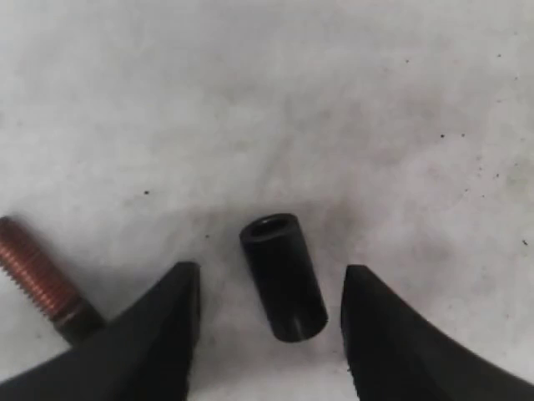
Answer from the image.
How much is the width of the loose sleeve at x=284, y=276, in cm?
1.7 centimeters
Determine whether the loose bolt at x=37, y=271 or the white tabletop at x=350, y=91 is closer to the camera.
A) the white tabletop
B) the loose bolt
B
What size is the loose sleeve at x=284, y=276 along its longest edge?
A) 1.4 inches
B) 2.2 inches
A
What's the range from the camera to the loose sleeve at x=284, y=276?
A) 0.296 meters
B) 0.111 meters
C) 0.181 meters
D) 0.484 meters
B
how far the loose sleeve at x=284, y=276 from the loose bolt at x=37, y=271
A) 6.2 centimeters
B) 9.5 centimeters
A
